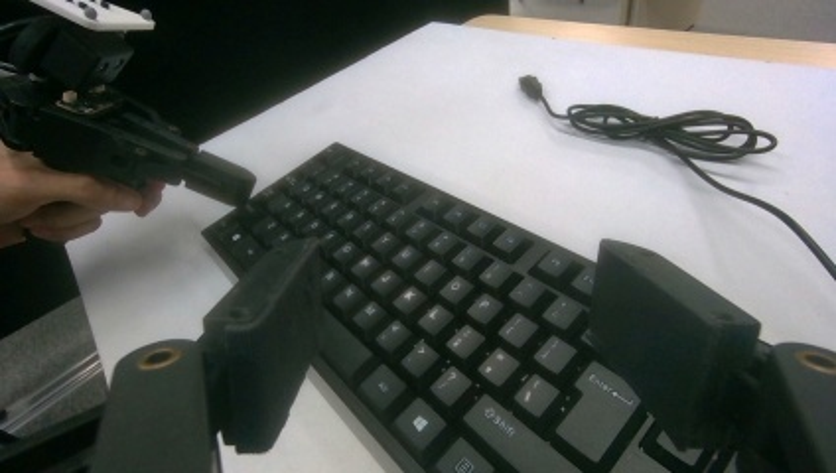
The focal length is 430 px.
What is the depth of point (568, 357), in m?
0.174
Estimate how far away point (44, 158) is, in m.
0.235
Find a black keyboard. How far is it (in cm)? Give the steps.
Pixel: (456, 361)
Edges: (370, 429), (576, 255)
Size in pixels = √((576 − 370)² + (429 − 255)²) = 270 px
Physical size ≈ 12.6 cm
Depth = focal length × physical size / size in pixels = 430 × 12.6 / 270 = 20.1 cm
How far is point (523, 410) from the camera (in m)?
0.165
